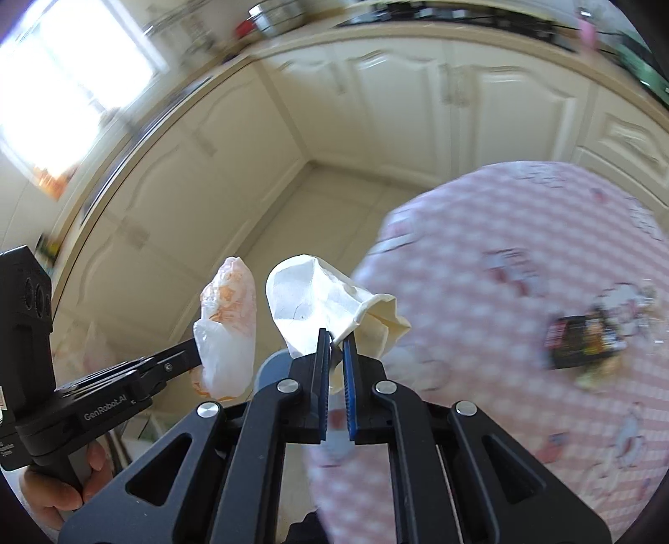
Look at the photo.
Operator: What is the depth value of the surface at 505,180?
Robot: Depth: 9.5 inches.
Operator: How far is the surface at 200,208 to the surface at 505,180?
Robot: The distance is about 41.6 inches.
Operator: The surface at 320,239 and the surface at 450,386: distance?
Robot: My estimate is 41.2 inches.
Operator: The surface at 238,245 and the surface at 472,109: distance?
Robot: I'd say 45.1 inches.
